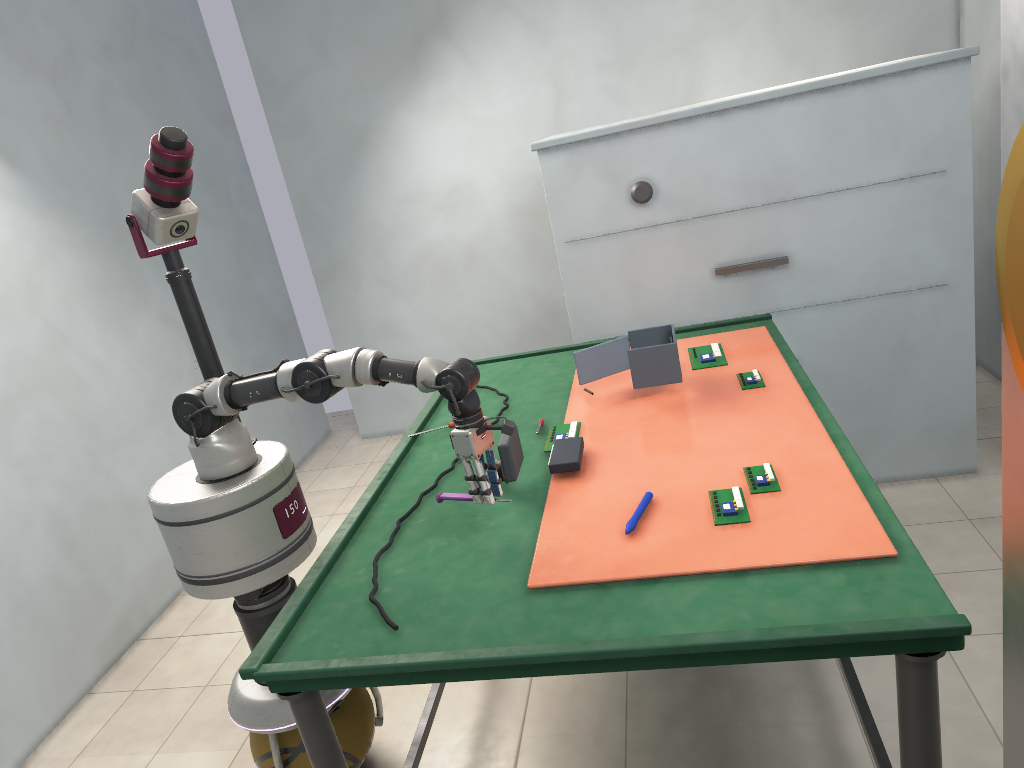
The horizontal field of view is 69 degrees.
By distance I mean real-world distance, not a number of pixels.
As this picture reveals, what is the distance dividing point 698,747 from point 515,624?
3.107 ft

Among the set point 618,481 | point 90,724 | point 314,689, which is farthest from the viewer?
point 90,724

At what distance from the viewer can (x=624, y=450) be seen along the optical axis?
1898mm

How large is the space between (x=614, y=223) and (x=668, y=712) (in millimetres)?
1669

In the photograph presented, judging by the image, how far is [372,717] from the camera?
209.0 cm

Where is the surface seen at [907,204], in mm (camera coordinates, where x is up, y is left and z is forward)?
(627, -1381, 2612)

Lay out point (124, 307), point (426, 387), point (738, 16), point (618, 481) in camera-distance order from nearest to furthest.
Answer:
point (426, 387) < point (618, 481) < point (124, 307) < point (738, 16)

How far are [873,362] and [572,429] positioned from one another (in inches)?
56.32

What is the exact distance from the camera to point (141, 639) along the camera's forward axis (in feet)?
9.989

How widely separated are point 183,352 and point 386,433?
4.653ft

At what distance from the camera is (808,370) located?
9.406ft

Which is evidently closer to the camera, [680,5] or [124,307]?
[124,307]

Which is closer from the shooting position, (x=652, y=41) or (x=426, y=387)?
(x=426, y=387)

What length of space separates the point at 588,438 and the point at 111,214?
2.476 meters

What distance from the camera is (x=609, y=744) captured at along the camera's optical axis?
80.21 inches

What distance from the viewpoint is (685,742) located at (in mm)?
1990

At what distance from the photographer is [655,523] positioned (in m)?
1.539

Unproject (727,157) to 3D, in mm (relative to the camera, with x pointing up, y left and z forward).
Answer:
(802, -763, 2649)

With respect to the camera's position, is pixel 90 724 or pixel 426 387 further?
pixel 90 724

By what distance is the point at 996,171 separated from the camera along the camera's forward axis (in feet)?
10.906

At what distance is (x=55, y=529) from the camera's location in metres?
2.737

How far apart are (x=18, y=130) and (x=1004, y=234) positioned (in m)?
3.319

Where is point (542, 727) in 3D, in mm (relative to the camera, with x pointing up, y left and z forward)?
(-985, -87, 2146)
